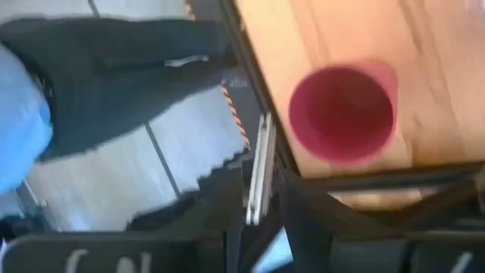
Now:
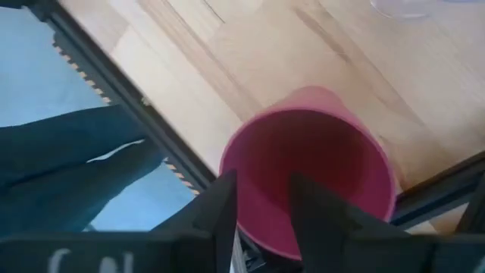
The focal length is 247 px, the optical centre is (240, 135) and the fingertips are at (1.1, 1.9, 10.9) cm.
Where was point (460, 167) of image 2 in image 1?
[466, 163]
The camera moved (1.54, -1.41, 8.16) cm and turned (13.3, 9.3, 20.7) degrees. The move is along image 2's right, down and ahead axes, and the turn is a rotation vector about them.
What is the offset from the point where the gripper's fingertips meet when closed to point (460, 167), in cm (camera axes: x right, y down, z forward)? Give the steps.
Same point in image 1: (466, 163)
Lens distortion: small
Corrected for the turn = (466, 163) rotated by (-13.3, -9.3, -20.7) degrees = (410, 147)
Disparity in x = 410 - 460 = -50 px
Pixels from centre = 410 - 240 = 170 px
Depth = (focal length × move right - pixels from centre × move ahead) / disparity = (247 × 1.54 - 170 × 8.16) / (-50) = (380.38 - 1387.2) / (-50) = -1006.82 / (-50) = 20.1 cm
Right of the camera ≈ 18.1 cm
Down from the camera ≈ 2.6 cm
Offset = (right, down, depth) - fingertips = (18.1, 2.6, 20.1) - (1.1, 1.9, 10.9) = (17.0, 0.7, 9.2) cm
Between the fingers? no
